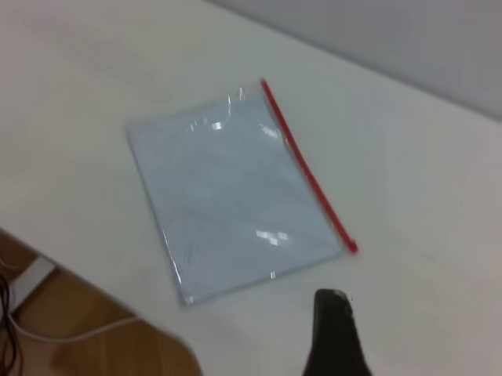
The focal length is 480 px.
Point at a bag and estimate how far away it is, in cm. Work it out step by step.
Location: (235, 188)
Edges: (155, 216), (308, 167)
Apparent span = √((308 - 155)² + (216 - 167)²) = 161 px
True span ≈ 22.7 cm
Depth = focal length × true span / apparent span = 480 × 22.7 / 161 = 67.7 cm
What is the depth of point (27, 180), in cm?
64.7
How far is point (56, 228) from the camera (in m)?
0.607
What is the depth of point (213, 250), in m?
0.602
